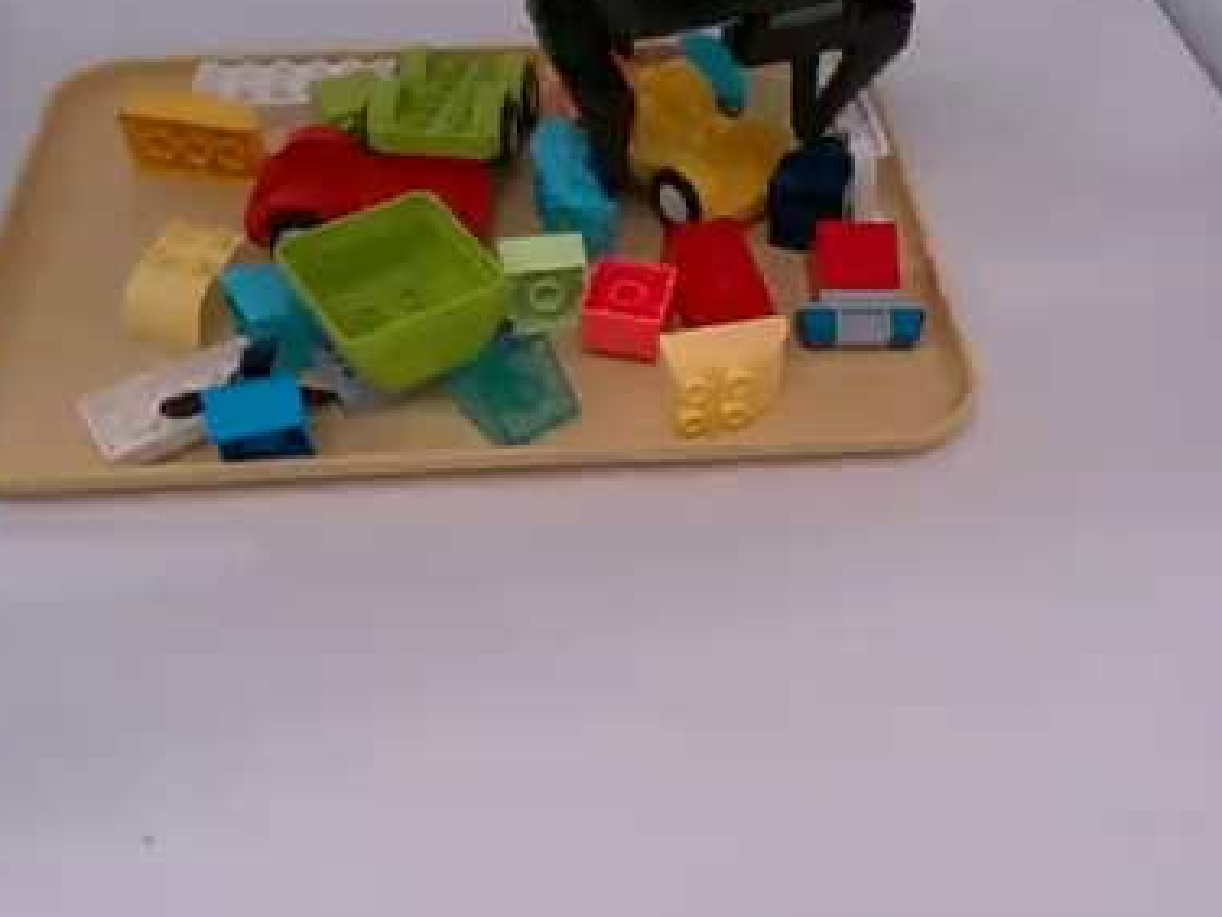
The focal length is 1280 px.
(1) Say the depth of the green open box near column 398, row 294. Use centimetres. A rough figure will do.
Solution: 48 centimetres
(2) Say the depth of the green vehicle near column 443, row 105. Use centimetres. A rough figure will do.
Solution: 54 centimetres
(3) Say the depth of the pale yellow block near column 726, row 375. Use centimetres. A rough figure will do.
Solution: 45 centimetres
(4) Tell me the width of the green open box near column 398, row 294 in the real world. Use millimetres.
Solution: 68 millimetres
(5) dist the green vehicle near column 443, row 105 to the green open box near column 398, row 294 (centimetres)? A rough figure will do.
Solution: 11 centimetres
